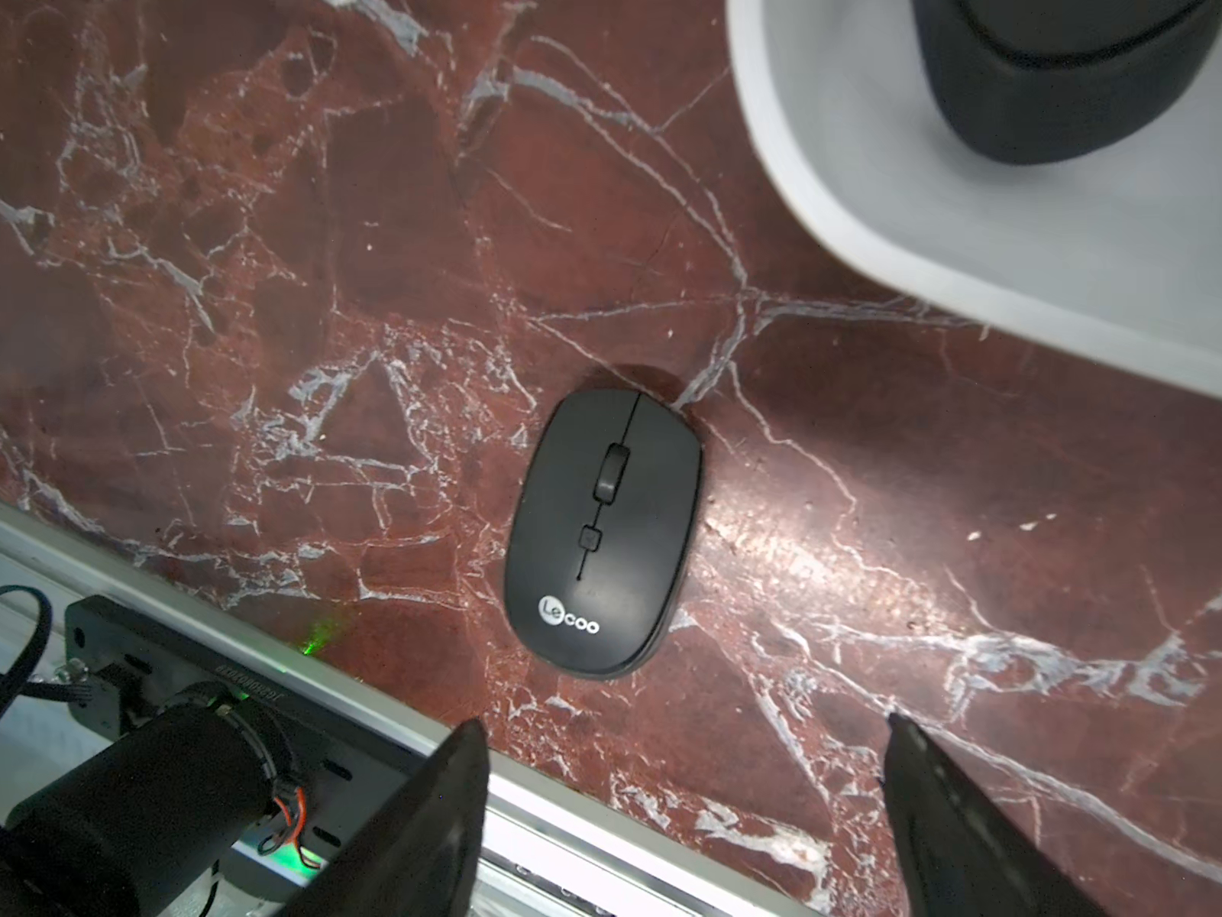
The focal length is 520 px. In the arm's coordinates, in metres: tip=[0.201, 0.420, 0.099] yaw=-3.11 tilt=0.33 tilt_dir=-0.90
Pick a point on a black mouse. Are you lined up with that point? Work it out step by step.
Black mouse: pixel (612, 485)
Going straight down, the gripper lands at: (739, 558)
Offset right in the picture: about -0.036 m
Offset up in the picture: about 0.029 m
Picture right, in the arm's axes = (cos(yaw), sin(yaw)) = (cos(-3.11), sin(-3.11)) = (-1.000, -0.032)
Picture up, in the arm's axes = (-sin(yaw), cos(yaw)) = (0.032, -1.000)
Move = offset right * picture right + offset up * picture up = -0.036 * (-1.000, -0.032) + 0.029 * (0.032, -1.000) = (0.037, -0.028) m
New position = tip + move = (0.201, 0.420) + (0.037, -0.028) = (0.238, 0.392) m
Distance to move = sqrt(0.037^2 + (-0.028)^2) = 0.046 m
Lined up (within 0.02 m)? 0.046 >= 0.02, so no
